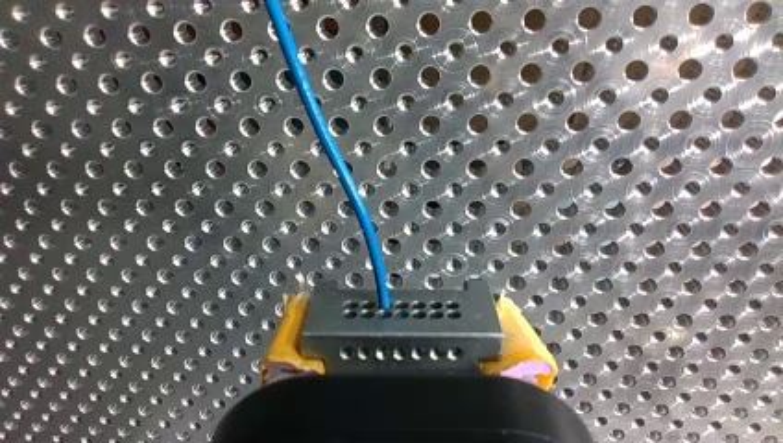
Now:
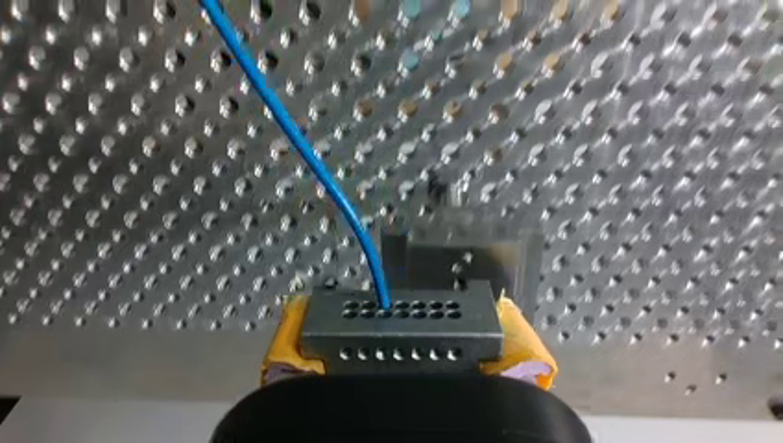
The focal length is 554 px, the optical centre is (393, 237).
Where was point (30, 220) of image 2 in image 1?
out of view
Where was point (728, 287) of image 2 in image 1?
out of view
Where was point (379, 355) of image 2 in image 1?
moved
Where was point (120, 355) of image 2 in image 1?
out of view
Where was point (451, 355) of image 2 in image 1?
moved
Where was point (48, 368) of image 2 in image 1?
out of view
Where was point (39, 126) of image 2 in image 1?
out of view
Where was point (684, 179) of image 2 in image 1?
out of view
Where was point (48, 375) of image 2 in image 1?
out of view
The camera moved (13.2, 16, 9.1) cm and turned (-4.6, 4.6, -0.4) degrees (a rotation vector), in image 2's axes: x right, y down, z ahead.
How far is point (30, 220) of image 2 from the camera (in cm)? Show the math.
In image 1: out of view, so can't triangulate
Depth by eye ≈ 29.1 cm
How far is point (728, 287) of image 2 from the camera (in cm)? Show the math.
In image 1: out of view, so can't triangulate
Depth by eye ≈ 29.5 cm
